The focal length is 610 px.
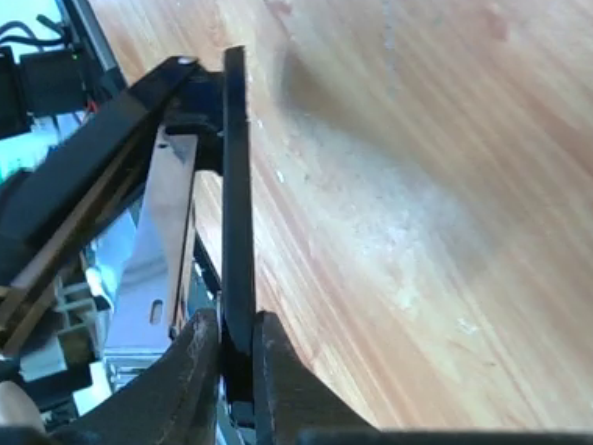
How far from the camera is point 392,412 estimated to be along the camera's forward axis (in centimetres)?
23.6

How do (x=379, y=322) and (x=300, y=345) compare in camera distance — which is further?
(x=300, y=345)

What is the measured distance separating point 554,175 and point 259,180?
0.573 feet

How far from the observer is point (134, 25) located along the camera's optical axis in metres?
0.436

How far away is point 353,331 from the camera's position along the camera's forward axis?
24.7cm

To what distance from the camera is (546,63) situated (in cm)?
13.6

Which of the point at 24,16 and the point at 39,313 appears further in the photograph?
the point at 24,16

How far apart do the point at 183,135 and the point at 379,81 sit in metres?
0.068

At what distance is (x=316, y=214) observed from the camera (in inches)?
9.96

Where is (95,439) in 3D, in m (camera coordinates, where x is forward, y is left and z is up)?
(0.070, 0.024, -0.026)

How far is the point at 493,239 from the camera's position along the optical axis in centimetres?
16.4

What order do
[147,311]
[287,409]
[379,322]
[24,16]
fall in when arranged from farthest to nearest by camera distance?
1. [24,16]
2. [379,322]
3. [147,311]
4. [287,409]

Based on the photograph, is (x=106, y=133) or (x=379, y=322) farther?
(x=379, y=322)

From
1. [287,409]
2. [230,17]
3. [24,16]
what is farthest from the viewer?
[24,16]

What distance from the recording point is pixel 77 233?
171 millimetres

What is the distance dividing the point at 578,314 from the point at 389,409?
0.109 m

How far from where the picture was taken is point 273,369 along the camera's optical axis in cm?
10.3

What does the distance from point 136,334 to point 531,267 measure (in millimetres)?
100

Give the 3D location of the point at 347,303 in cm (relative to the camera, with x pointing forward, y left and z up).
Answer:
(24.7, -2.0, -3.3)

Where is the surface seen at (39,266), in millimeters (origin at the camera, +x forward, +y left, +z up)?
(155, 67, -11)

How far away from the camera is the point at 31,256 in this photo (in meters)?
0.157
